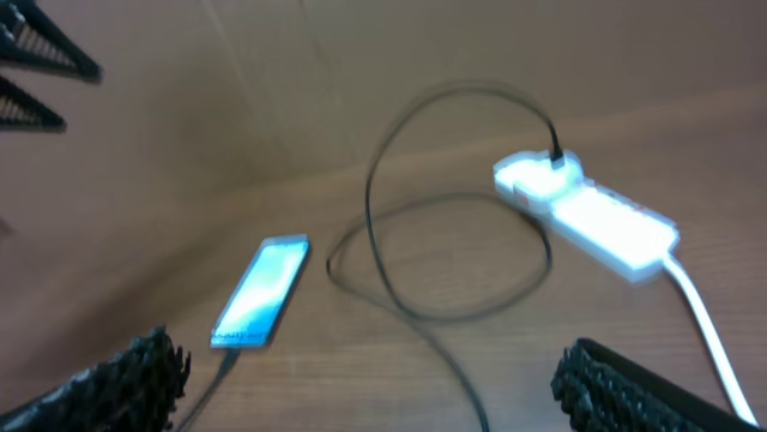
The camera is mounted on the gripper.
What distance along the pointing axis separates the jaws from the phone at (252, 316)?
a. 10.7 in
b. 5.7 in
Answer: a. 10.7 in
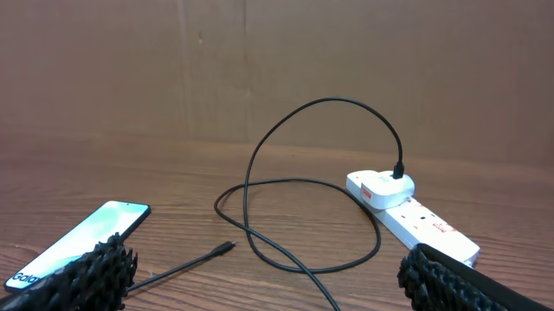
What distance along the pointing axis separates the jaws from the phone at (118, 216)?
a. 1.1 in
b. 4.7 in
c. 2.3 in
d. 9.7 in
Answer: d. 9.7 in
